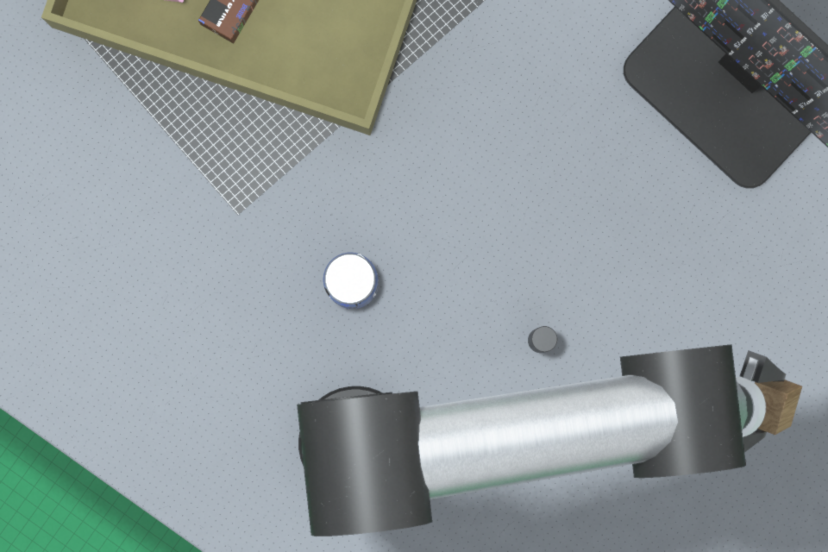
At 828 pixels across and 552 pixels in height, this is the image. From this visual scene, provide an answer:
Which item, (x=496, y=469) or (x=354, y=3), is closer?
(x=496, y=469)

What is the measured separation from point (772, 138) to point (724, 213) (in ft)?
0.344

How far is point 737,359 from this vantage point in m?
2.655

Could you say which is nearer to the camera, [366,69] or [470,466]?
[470,466]

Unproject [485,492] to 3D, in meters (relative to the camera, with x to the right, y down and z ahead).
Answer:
(0.084, 0.254, 2.647)

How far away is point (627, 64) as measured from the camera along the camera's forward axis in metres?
2.661

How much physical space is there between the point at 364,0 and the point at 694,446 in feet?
2.932

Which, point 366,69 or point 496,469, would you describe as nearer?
point 496,469

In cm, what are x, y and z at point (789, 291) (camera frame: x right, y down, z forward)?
(44.3, 1.8, 265.8)

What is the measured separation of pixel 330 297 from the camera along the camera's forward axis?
101.47 inches

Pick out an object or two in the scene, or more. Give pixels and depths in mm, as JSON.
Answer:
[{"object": "cylinder", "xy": [542, 339], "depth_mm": 2568}]

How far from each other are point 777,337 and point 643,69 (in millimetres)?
354

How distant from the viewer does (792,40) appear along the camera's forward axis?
2.270 m

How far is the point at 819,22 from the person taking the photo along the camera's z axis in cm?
267.4

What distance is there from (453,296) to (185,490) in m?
0.390

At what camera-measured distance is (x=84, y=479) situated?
340.2 cm

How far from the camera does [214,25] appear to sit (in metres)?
2.636

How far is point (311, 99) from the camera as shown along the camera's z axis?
2666 mm
